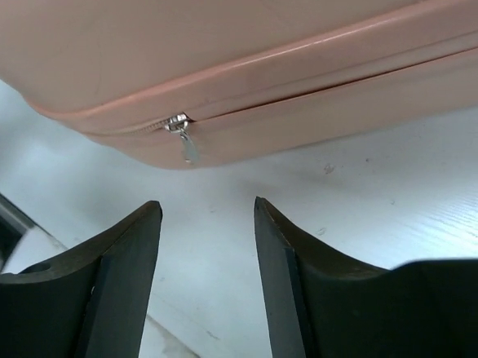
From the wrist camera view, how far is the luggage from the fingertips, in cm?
6.2 cm
